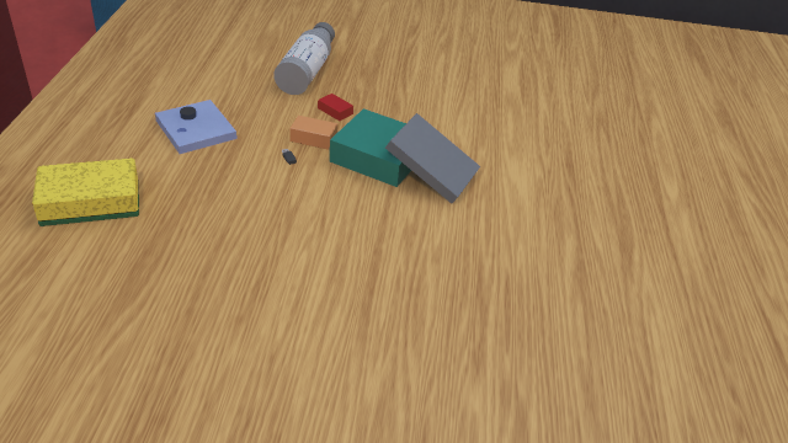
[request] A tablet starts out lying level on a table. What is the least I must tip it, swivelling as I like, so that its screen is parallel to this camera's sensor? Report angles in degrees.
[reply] About 49 deg
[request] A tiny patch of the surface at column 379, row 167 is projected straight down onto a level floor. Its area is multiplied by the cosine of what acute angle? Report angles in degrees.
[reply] About 90 deg
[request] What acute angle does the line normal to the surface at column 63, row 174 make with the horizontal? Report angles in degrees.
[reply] About 90 deg
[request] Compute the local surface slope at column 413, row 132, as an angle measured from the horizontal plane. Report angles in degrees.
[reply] About 25 deg
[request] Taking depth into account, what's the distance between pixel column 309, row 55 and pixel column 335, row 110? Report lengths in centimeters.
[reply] About 8.8 centimetres
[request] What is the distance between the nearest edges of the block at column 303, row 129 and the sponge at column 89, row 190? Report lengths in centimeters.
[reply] About 17.1 centimetres
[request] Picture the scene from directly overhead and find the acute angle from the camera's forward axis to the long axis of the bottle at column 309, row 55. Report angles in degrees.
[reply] About 10 deg
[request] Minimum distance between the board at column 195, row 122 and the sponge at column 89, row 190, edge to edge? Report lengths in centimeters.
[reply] About 6.0 centimetres
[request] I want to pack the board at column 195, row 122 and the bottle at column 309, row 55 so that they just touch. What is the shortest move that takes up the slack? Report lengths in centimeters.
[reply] About 8.3 centimetres
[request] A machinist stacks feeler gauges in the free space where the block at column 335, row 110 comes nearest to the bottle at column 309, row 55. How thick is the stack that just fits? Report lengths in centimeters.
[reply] About 2.6 centimetres
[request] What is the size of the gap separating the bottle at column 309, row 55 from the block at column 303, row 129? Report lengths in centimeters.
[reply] About 6.8 centimetres
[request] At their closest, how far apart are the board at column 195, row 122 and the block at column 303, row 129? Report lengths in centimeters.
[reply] About 5.9 centimetres
